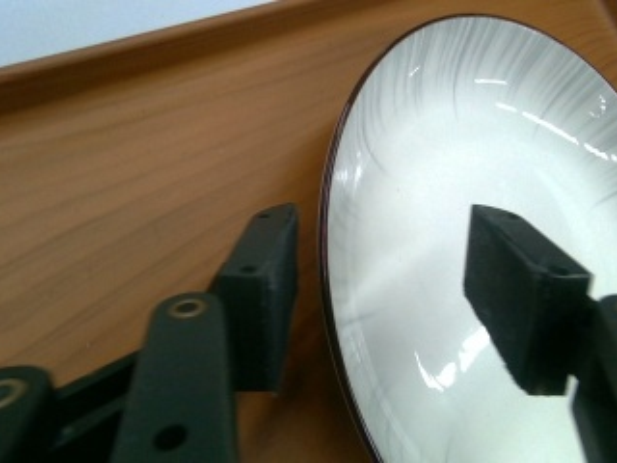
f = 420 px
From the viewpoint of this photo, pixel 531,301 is 0.07 m away.
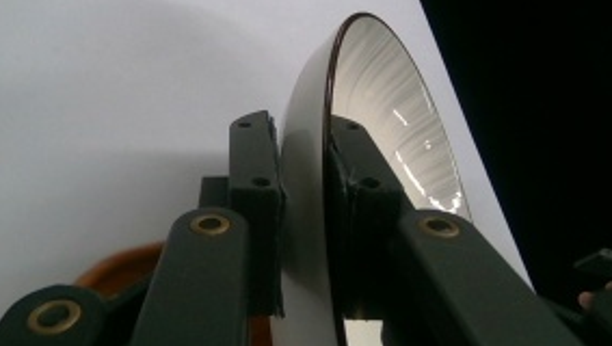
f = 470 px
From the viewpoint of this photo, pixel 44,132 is 0.13 m away.
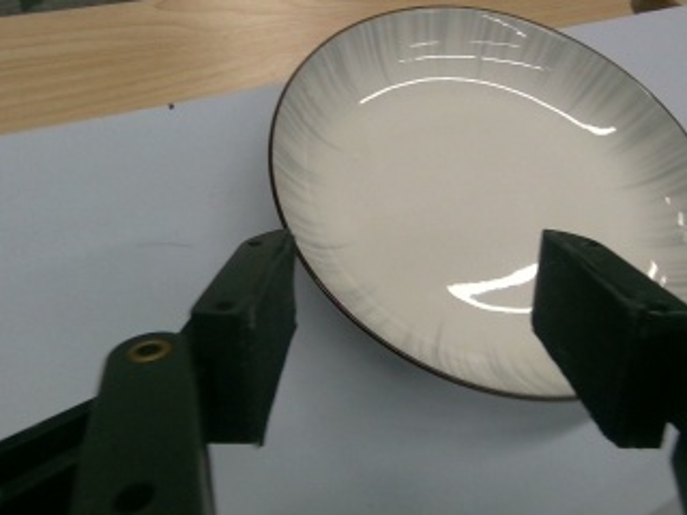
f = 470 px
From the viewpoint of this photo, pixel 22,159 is 0.20 m away.
